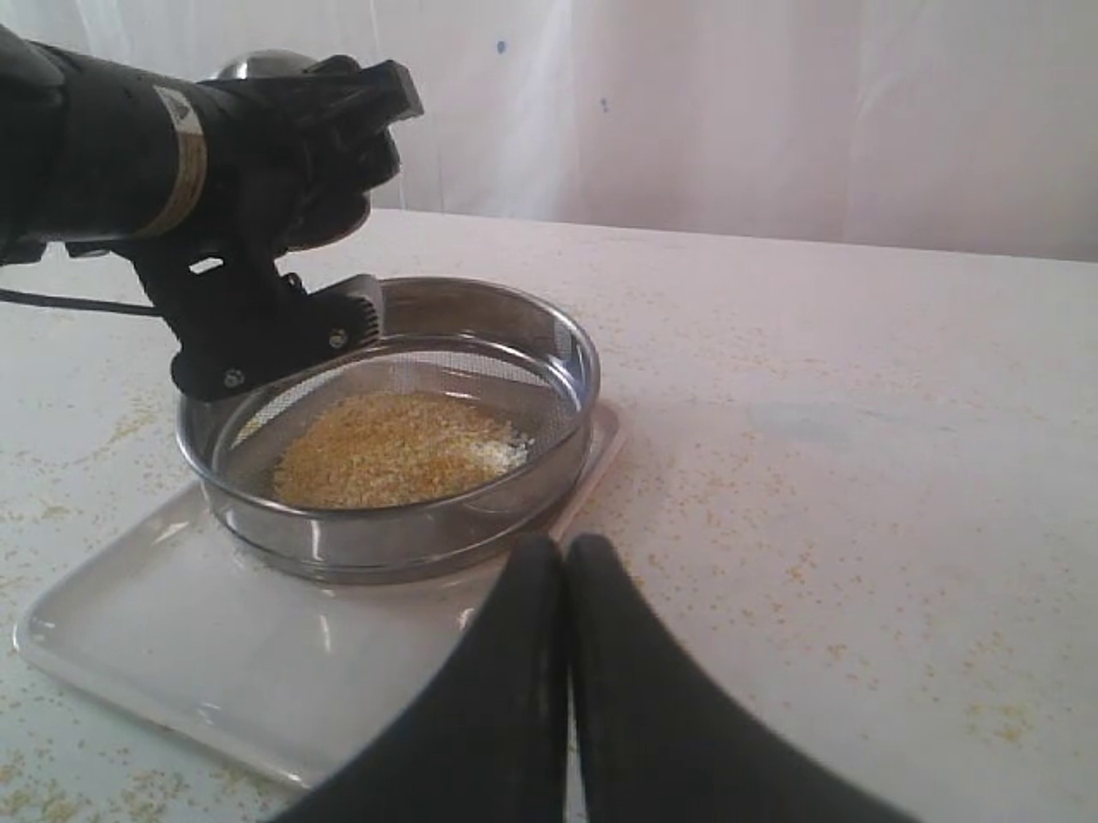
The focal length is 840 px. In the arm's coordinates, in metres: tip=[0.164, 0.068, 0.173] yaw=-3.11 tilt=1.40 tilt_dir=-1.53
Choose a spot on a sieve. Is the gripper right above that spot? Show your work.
Sieve: pixel (570, 364)
Spot straight below the gripper: below the image
Offset right in the image: about 0.011 m
Offset up in the image: about 0.309 m
Image right, in the arm's axes = (cos(yaw), sin(yaw)) = (cos(-3.11), sin(-3.11)) = (-1.000, -0.032)
Image up, in the arm's axes = (-sin(yaw), cos(yaw)) = (0.032, -1.000)
Move = offset right * image right + offset up * image up = 0.011 * (-1.000, -0.032) + 0.309 * (0.032, -1.000) = (-0.001, -0.309) m
Goal = tip + move = (0.164, 0.068) + (-0.001, -0.309) = (0.163, -0.241) m
Length of the move = sqrt((-0.001)^2 + (-0.309)^2) = 0.309 m
Lined up (within 0.02 m)? 0.309 >= 0.02, so no
